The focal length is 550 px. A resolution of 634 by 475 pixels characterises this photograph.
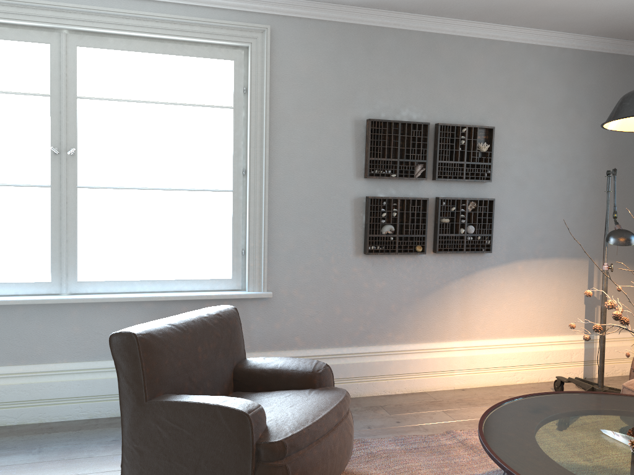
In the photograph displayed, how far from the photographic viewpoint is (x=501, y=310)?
428cm

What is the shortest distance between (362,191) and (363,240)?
0.35 meters

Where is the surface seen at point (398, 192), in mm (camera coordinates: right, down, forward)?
(593, -306, 4000)

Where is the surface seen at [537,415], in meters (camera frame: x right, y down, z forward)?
(0.92, 0.76, 2.30)

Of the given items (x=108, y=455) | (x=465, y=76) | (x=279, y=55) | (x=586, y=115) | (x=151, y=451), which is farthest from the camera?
(x=586, y=115)

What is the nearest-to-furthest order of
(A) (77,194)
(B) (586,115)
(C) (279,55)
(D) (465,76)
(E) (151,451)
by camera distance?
1. (E) (151,451)
2. (A) (77,194)
3. (C) (279,55)
4. (D) (465,76)
5. (B) (586,115)

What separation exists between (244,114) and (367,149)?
0.89 meters

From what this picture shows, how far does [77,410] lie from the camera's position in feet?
11.3

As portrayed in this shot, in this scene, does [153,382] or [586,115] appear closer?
[153,382]

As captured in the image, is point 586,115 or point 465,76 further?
point 586,115

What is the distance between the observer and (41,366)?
3.39 meters

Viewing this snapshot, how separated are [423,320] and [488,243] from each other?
768mm

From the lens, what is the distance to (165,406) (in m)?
2.32

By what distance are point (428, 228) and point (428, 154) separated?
0.54 meters

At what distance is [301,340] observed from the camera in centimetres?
385

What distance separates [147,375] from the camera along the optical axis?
2.38 m

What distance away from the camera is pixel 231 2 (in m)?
3.59

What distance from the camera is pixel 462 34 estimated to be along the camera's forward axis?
13.4 ft

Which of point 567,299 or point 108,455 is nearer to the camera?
point 108,455

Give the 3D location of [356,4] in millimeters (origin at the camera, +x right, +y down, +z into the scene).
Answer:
(272, -1561, 3733)

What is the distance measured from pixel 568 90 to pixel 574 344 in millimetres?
2040

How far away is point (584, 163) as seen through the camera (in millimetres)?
4430

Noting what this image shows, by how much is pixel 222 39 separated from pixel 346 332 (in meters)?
2.18
